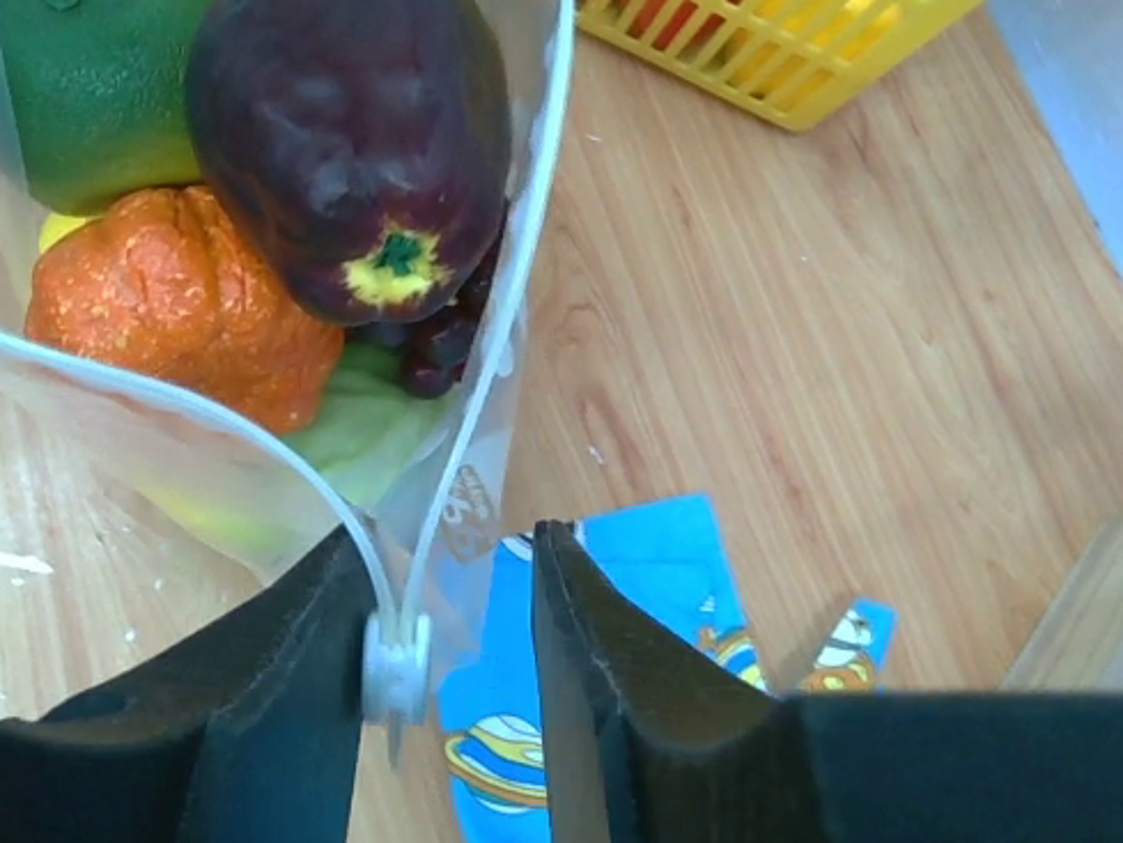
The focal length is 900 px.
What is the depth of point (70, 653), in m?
0.329
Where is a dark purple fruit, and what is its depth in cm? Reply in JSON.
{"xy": [347, 81], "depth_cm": 16.8}
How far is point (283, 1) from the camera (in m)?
0.173
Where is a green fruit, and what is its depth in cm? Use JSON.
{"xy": [102, 1], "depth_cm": 20.4}
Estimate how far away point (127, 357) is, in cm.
20.5
